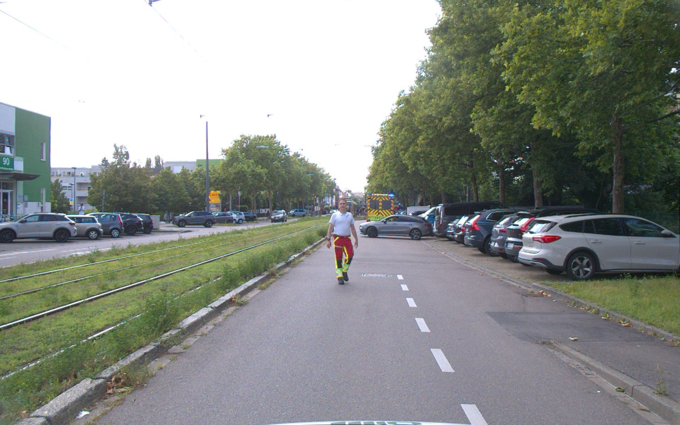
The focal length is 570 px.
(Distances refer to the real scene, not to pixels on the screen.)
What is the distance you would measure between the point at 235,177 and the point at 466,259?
5784cm

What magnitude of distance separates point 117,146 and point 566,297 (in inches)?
2285

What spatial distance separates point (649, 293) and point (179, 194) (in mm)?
68417

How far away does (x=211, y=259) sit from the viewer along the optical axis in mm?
18425

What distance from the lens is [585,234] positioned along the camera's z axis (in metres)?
13.3

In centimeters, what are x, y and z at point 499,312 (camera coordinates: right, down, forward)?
(244, 156, 904)

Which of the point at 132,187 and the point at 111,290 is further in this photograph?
the point at 132,187

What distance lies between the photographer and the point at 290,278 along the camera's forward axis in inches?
507

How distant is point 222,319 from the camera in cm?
784

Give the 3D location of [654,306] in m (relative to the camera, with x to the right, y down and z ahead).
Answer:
(4.49, 1.36, 8.33)

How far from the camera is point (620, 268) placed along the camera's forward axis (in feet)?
43.3

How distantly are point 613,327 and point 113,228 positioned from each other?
3501 centimetres

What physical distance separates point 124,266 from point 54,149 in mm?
41317

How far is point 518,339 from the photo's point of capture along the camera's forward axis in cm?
711

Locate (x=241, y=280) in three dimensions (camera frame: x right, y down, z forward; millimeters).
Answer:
(-2056, 1337, 11281)

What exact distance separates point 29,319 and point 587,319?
26.2ft

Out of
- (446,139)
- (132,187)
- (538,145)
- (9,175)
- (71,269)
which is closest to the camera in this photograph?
(71,269)

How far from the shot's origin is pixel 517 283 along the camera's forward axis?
12.9m

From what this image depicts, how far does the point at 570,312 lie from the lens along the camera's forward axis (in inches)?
354

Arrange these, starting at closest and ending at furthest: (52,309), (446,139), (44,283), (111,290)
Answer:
(52,309), (111,290), (44,283), (446,139)

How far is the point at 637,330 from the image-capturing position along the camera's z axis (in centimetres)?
764

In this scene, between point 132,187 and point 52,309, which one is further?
point 132,187

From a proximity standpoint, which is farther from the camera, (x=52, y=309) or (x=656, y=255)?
(x=656, y=255)
